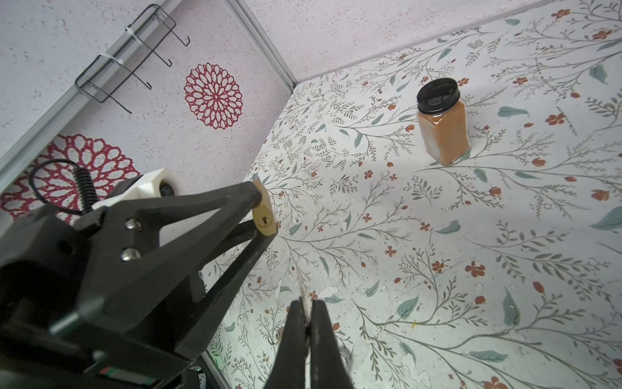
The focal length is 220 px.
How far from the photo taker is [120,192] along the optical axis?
0.172 metres

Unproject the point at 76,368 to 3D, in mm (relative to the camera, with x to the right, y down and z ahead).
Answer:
(-91, 66, 85)

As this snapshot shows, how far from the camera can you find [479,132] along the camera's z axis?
1.014 ft

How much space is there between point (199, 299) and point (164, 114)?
58.8 cm

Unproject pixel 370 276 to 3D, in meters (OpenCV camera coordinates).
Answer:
(0.084, 0.112, 0.298)

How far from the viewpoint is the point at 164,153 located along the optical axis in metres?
0.566

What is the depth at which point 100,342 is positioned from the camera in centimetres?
8.4

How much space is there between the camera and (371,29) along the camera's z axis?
55.1 cm

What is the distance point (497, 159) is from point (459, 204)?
73 millimetres

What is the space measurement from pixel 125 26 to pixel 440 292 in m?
0.752

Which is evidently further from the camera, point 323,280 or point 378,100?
point 378,100

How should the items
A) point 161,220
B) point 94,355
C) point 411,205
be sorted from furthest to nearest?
point 411,205
point 161,220
point 94,355

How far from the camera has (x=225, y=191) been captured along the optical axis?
0.128 m

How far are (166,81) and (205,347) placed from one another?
2.061 ft

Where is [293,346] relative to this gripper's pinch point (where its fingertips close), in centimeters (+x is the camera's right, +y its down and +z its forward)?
(-0.4, -0.5, -2.7)

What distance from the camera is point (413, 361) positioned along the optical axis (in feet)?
0.753

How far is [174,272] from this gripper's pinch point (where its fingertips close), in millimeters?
61

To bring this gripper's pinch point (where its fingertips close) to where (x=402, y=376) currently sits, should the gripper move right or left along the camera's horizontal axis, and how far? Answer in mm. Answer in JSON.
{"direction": "right", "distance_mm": 99}

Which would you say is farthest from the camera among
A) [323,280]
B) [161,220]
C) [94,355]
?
[323,280]

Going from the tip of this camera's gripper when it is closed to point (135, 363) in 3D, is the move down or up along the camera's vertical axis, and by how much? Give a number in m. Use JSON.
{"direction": "down", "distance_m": 0.021}

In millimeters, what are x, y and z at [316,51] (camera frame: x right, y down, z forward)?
(24, -399, 672)

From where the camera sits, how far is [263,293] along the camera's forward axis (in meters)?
0.390

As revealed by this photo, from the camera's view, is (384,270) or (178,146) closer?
(384,270)

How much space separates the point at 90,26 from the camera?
44.6 centimetres

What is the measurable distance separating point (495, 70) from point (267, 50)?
0.634m

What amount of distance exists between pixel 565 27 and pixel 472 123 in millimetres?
182

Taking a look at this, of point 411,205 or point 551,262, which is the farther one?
point 411,205
